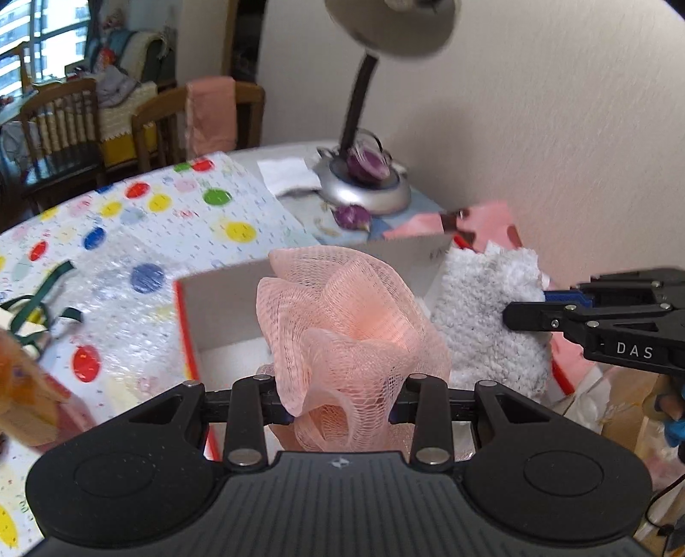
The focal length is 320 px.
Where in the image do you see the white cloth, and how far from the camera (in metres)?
(488, 309), 0.185 metres

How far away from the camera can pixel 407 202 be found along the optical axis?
518 millimetres

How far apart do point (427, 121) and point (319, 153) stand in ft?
0.72

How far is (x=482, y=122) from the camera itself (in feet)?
1.53

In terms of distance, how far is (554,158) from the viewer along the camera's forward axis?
39.7 cm

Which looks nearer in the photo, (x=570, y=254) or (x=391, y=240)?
(x=391, y=240)

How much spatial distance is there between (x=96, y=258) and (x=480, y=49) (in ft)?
2.18

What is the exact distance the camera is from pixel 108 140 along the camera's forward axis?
122.6 cm

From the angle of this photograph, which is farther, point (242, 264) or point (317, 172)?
point (317, 172)

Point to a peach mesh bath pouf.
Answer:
[347,326]

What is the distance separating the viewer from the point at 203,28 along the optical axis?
1.25 m

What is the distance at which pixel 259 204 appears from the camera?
448mm

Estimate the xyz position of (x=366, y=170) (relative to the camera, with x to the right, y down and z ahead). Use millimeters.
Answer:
(40, -166, 447)

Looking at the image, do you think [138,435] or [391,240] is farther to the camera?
[391,240]

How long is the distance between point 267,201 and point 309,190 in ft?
0.25

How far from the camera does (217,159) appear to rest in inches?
20.09

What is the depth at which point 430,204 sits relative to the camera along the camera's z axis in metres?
0.55

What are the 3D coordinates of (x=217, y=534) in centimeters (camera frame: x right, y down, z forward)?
(-1.9, 3.9, 3.6)

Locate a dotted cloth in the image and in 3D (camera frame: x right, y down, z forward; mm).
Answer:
[171,214], at (-238, -98, 403)

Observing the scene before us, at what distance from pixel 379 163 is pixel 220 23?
172.1 cm
